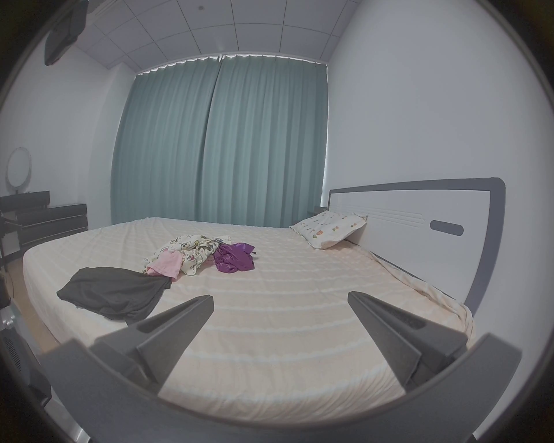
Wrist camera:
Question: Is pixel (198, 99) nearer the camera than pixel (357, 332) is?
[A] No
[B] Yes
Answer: A

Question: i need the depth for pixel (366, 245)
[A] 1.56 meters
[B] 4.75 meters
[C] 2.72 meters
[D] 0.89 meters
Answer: D

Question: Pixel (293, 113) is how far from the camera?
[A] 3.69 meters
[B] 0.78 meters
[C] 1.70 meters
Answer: C

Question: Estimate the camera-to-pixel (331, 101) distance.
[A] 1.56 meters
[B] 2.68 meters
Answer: A

